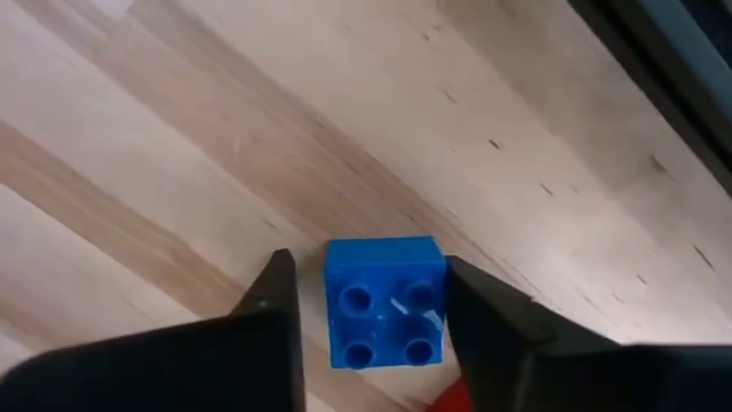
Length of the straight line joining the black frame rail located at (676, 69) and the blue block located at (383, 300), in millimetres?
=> 95mm
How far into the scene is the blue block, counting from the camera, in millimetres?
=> 90mm
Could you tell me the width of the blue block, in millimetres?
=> 29mm
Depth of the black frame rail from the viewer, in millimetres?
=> 94mm
